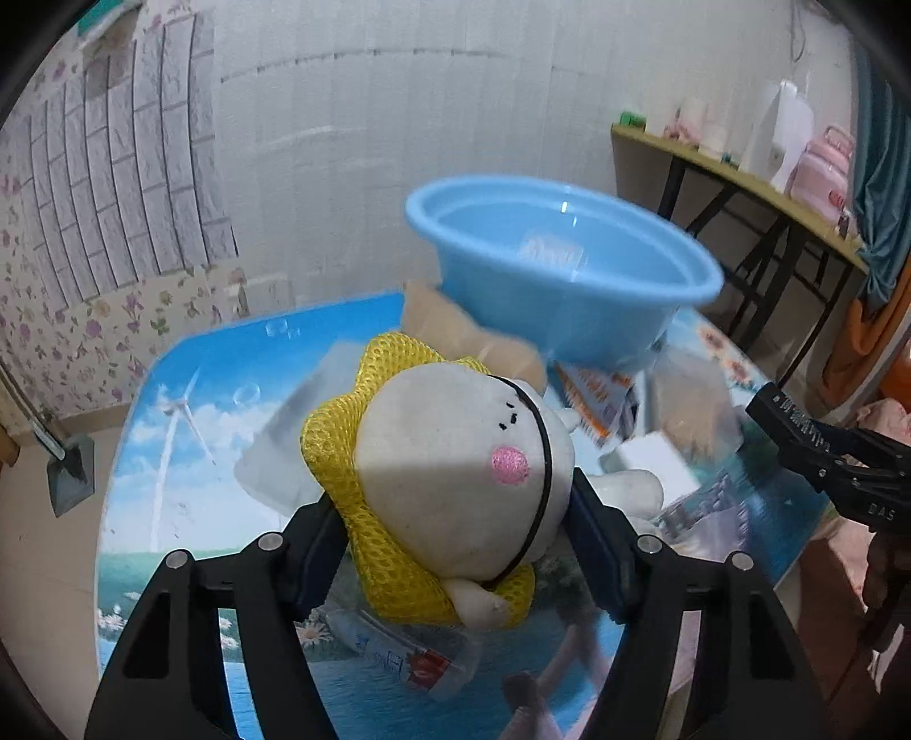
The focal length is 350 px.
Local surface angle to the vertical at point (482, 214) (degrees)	28 degrees
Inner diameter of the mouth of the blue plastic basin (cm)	23.9 centimeters
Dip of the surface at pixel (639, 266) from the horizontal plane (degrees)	69 degrees
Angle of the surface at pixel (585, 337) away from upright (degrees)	15 degrees
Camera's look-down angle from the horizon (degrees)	42 degrees
